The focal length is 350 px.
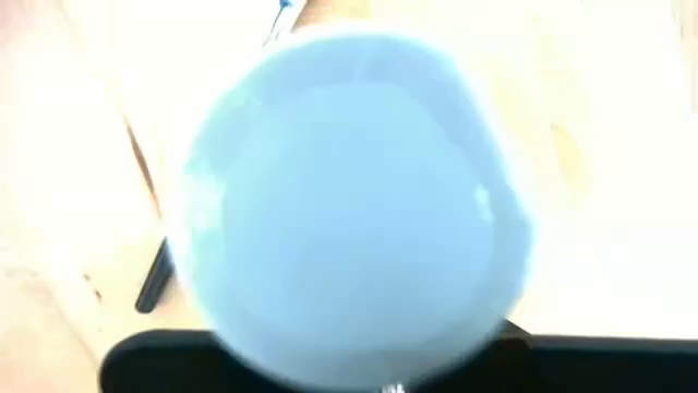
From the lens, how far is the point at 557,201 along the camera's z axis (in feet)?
0.419

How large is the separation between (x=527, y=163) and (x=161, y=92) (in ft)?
0.416

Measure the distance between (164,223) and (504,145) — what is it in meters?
0.122

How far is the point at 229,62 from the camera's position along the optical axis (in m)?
0.114

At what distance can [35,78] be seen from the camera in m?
0.113

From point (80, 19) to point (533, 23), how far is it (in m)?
0.146

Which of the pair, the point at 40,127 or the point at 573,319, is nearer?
the point at 40,127

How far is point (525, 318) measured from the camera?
0.137 m

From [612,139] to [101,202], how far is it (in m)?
0.181

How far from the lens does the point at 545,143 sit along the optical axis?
4.86 inches

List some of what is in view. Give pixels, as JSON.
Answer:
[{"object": "white cap", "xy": [349, 207]}]

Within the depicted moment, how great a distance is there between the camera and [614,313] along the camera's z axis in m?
0.138

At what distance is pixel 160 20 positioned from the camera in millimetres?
111

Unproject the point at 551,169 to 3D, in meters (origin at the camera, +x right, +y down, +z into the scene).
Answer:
(0.071, -0.011, 0.125)

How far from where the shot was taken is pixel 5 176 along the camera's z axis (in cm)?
11.9

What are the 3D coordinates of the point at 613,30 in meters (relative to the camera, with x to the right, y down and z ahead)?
(0.087, -0.057, 0.117)
